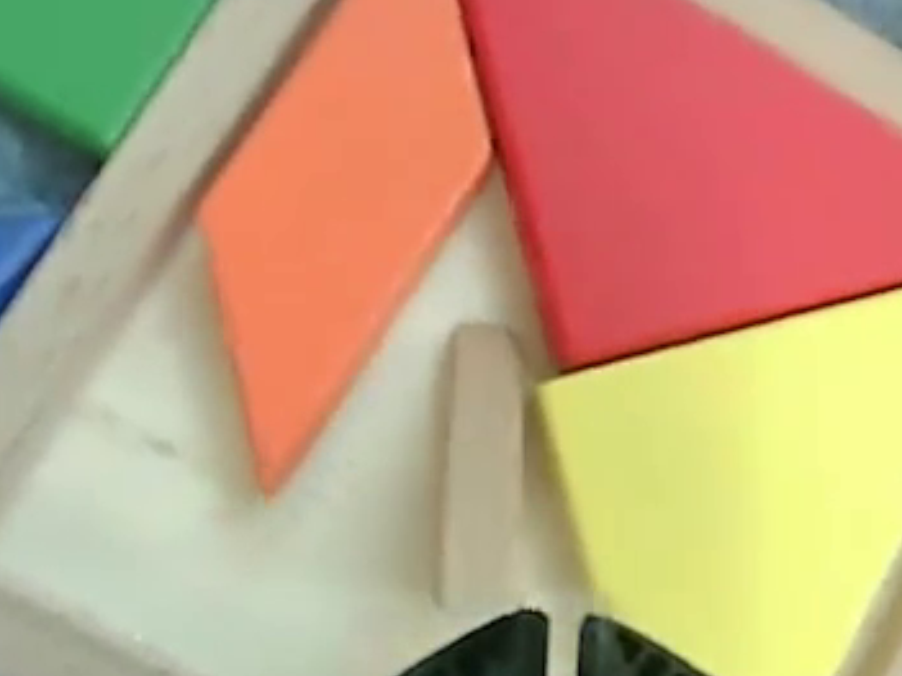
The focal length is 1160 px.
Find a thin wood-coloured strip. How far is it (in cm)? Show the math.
Location: (474, 463)
Edges: (477, 611), (489, 326)
Size in pixels = sqrt((489 - 477)^2 + (611 - 326)^2) = 285 px
Actual size ≈ 3.6 cm
Distance = focal length * actual size / size in pixels = 1160 * 3.6 / 285 = 14.7 cm
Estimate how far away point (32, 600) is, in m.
0.13
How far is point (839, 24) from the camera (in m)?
0.15
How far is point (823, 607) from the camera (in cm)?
14.3
